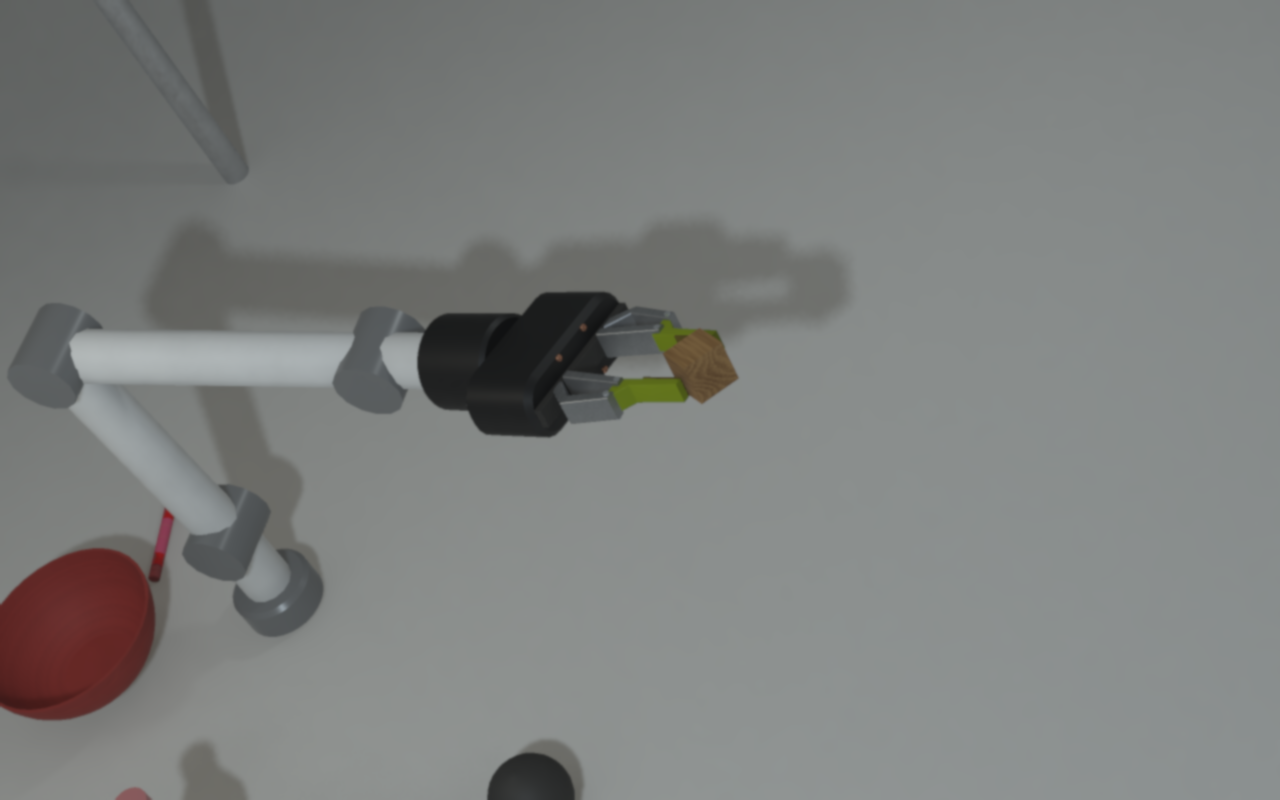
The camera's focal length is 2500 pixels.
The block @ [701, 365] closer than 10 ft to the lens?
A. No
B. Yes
B.
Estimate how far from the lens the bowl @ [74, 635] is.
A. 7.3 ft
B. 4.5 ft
A.
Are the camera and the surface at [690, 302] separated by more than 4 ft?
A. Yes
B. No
A.
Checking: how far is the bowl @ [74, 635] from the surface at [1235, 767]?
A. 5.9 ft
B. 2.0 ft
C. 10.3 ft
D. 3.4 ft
D.
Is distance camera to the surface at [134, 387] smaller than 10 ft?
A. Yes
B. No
A.
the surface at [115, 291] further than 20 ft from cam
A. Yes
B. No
B.
